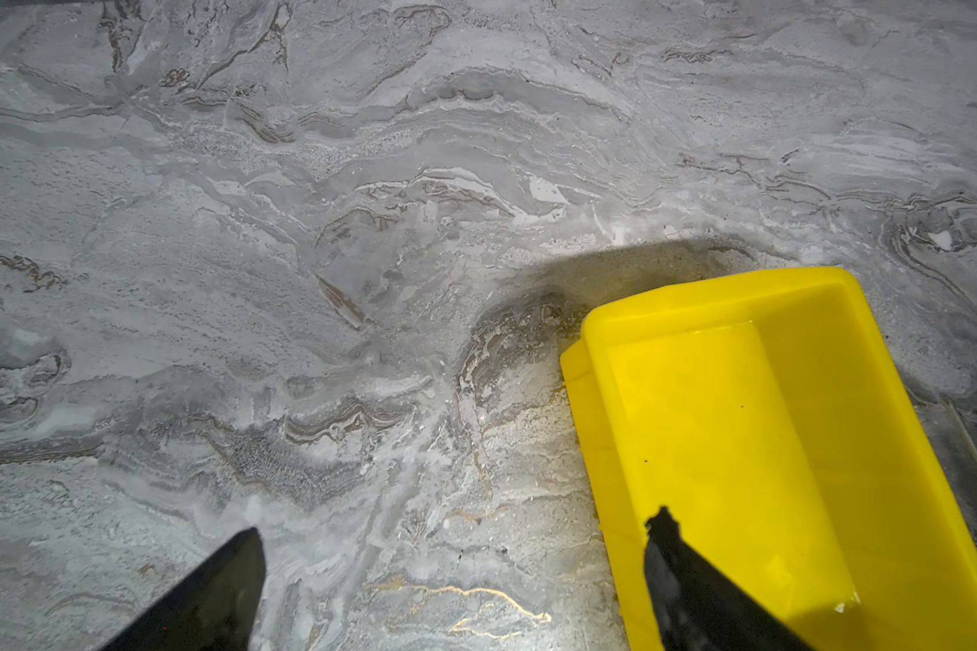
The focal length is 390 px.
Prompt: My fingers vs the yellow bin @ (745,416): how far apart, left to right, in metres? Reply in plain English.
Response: Relative to the jaws, the side-to-side position of the yellow bin @ (745,416) is 0.209 m right.

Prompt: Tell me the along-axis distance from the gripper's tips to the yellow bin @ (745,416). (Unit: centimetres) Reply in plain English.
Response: Counting only the direction the gripper points, the yellow bin @ (745,416) is ahead of the jaw tips by 17.1 cm.

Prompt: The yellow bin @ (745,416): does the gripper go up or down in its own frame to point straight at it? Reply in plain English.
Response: In the end effector's frame, the vertical direction toward the yellow bin @ (745,416) is down.

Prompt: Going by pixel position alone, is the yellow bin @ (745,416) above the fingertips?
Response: Yes.

